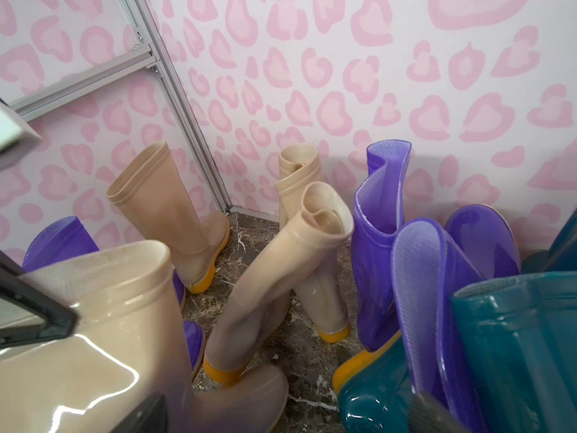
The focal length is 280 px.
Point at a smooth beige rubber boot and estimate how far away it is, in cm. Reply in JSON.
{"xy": [149, 194], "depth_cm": 46.5}
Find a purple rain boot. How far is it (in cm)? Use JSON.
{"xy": [378, 196], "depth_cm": 26.9}
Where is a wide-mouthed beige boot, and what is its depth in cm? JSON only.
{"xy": [317, 229], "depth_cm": 27.3}
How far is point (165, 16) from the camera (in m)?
0.56
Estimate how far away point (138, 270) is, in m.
0.19
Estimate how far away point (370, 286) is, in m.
0.31
